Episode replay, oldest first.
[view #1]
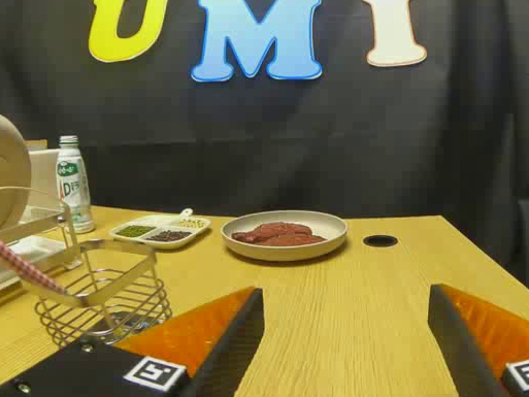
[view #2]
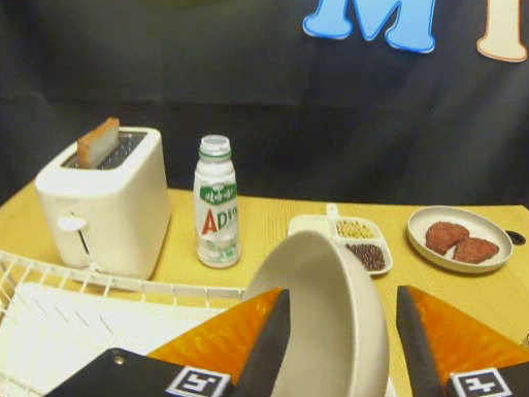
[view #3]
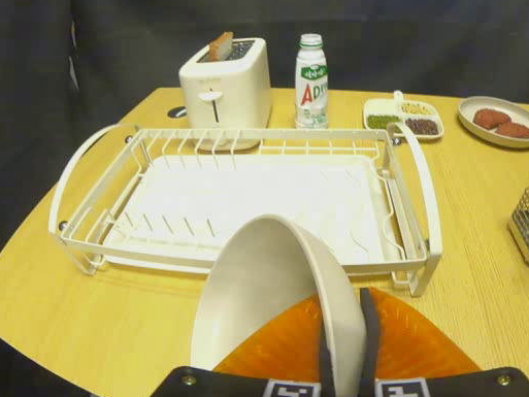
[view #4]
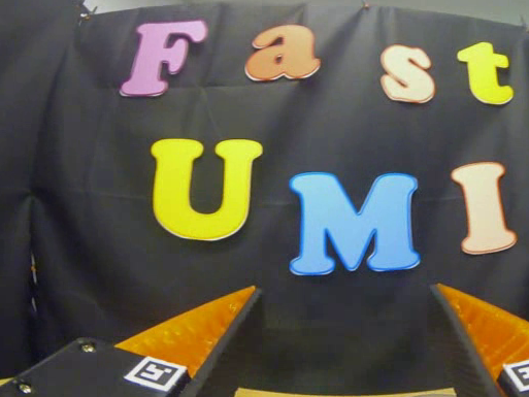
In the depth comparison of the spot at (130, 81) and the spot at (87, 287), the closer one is the spot at (87, 287).
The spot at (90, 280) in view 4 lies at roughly 845 mm from the camera.
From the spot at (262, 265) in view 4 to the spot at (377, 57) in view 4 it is 786 mm.
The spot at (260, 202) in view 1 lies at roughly 835 mm from the camera.
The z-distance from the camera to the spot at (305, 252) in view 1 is 446 mm.
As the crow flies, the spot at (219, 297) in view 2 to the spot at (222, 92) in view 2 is 486 mm.
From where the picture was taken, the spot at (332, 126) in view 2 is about 706 mm away.
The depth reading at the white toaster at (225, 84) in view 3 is 463 mm.
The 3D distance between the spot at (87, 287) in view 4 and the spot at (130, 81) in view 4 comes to 715 mm.
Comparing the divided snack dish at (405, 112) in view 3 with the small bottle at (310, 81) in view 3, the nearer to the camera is the small bottle.
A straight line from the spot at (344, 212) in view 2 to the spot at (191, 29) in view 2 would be 512 mm long.
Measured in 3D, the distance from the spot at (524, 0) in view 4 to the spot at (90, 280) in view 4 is 3260 mm.
